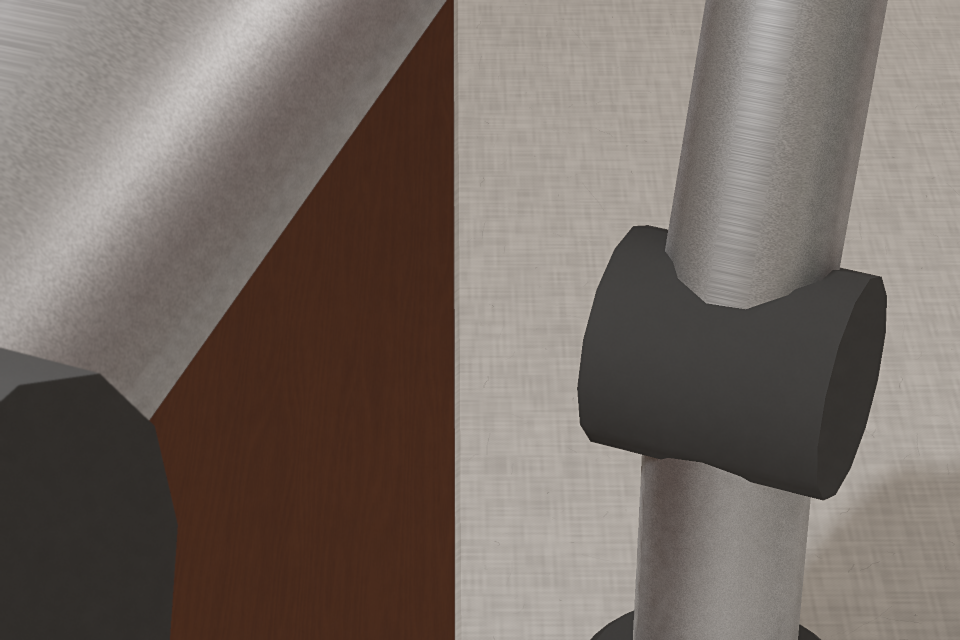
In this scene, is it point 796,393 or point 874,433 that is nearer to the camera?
point 796,393

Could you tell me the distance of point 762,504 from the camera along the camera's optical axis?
2.482 ft

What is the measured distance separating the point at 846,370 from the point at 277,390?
5.159 ft

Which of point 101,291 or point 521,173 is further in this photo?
point 521,173

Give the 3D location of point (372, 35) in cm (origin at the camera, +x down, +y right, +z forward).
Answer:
(-3.7, -1.4, 33.6)

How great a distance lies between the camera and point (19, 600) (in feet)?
0.80

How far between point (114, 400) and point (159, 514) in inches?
0.76

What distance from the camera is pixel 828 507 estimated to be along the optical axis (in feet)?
3.14

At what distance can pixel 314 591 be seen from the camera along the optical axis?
2.04m

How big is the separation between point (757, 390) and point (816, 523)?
23.6 centimetres

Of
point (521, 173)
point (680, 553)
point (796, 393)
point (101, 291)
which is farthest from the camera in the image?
point (521, 173)

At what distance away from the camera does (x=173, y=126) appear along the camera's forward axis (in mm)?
297

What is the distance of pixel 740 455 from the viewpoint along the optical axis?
735mm

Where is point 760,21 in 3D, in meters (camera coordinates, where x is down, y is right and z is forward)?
(-0.081, 0.077, 0.712)

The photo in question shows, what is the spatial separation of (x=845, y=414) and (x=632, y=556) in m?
0.20

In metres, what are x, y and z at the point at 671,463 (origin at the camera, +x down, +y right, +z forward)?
(0.042, 0.056, 0.756)

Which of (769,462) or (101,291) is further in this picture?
(769,462)

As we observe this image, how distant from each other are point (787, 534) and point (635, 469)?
0.21 m

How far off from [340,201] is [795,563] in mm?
1815

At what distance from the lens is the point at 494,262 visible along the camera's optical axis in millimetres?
1105

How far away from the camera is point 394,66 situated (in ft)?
1.15

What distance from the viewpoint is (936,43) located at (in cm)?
129.0

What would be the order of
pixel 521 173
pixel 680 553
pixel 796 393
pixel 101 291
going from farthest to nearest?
1. pixel 521 173
2. pixel 680 553
3. pixel 796 393
4. pixel 101 291
